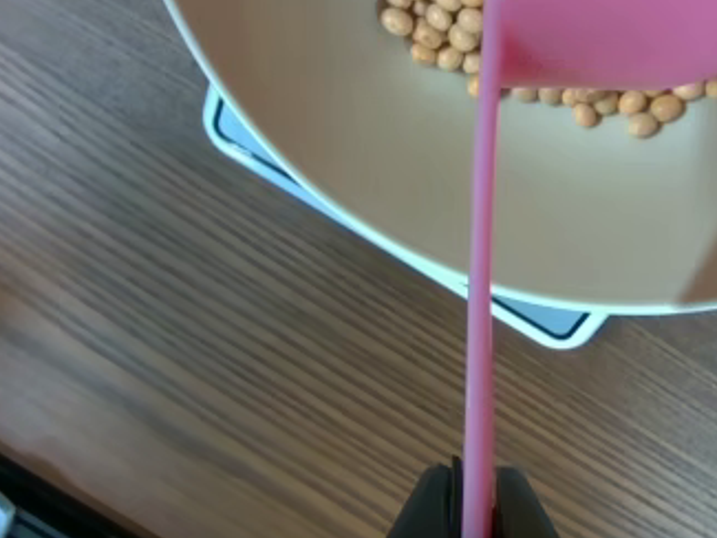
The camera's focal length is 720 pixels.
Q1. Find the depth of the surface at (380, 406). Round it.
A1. 30 cm

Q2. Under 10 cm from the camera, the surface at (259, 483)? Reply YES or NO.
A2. NO

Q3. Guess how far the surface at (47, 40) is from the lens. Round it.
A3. 28 cm

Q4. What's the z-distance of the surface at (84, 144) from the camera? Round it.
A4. 30 cm

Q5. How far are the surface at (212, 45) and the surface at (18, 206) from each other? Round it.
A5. 22 cm

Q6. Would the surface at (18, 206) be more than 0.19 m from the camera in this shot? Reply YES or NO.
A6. YES

